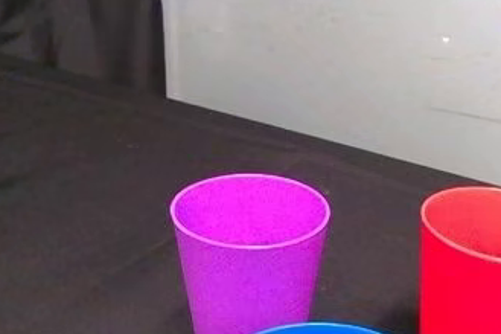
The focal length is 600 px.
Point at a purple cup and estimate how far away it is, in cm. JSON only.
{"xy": [248, 229], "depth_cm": 27.6}
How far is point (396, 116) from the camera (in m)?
0.807
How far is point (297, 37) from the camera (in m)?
0.841
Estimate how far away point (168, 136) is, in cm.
52.8
